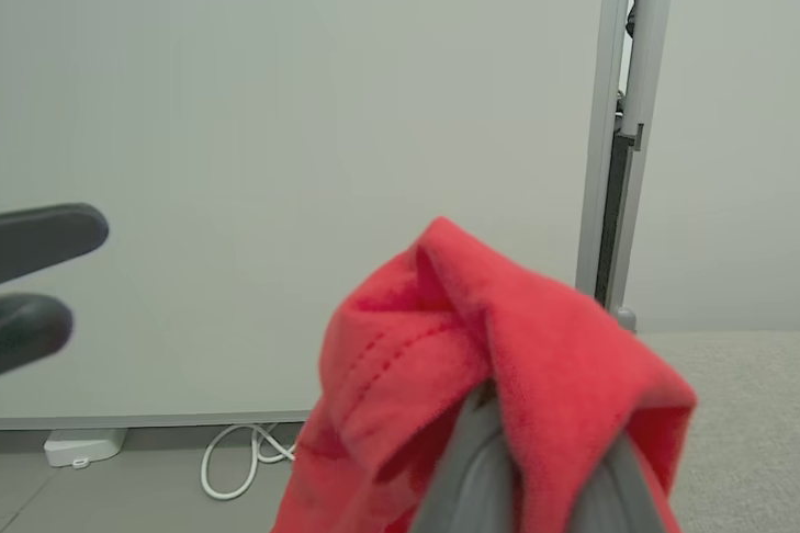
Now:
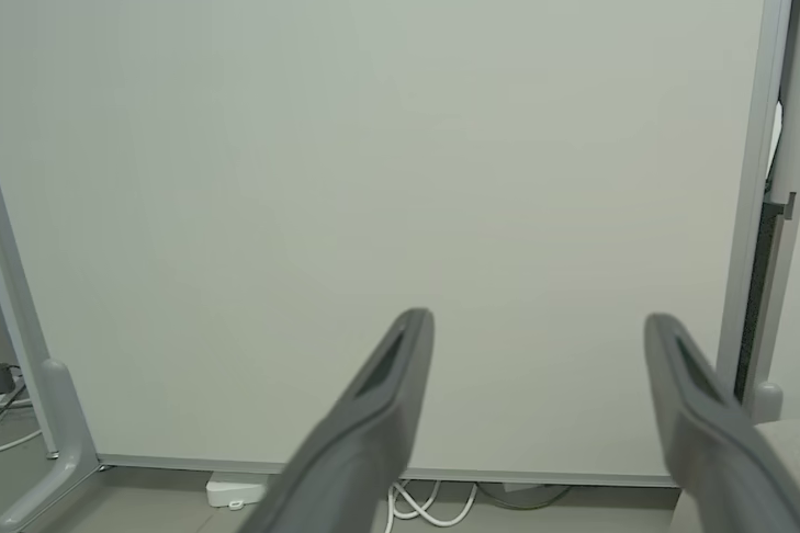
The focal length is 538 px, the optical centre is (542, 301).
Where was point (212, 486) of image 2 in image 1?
[51, 445]
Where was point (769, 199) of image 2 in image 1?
[620, 129]
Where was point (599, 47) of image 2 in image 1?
out of view
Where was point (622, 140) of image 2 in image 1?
[473, 64]
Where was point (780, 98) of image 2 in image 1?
[629, 25]
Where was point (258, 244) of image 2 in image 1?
[70, 174]
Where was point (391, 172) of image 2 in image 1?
[220, 93]
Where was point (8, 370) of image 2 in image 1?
out of view
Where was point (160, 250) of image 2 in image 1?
out of view
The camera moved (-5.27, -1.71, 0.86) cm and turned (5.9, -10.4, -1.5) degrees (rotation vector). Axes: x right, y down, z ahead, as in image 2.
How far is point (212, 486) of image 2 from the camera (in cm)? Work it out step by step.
In image 1: (51, 445)
Lens distortion: too large to triangulate
Depth by eye ≈ 83.6 cm
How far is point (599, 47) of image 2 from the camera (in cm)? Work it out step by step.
In image 1: out of view, so can't triangulate
Depth by eye ≈ 59.2 cm
